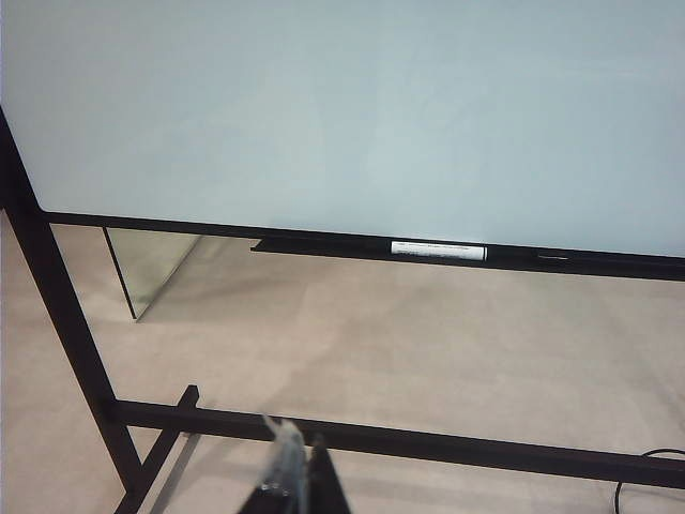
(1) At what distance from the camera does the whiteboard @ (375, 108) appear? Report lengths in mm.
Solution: 498 mm.
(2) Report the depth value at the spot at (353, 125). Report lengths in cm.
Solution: 51.1 cm.
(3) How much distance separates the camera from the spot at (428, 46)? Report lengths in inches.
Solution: 18.1 in.
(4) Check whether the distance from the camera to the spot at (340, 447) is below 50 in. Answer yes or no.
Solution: Yes.
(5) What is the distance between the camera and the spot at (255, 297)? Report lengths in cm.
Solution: 164.5 cm.
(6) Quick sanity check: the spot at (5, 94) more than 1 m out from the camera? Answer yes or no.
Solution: No.
